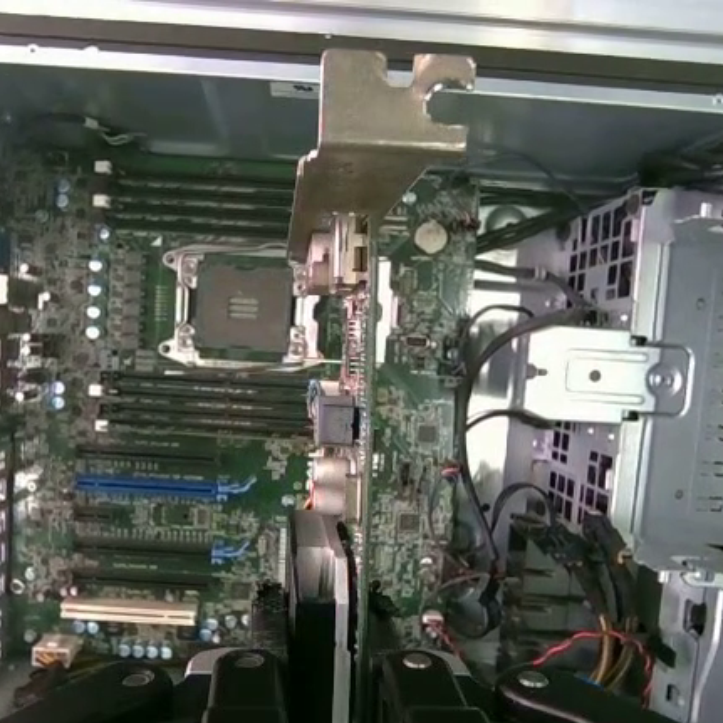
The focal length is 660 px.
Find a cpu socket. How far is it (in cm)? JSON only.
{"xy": [245, 309], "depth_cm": 41.3}
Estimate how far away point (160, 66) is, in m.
0.259
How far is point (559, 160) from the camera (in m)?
0.363
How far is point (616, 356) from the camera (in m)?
0.337
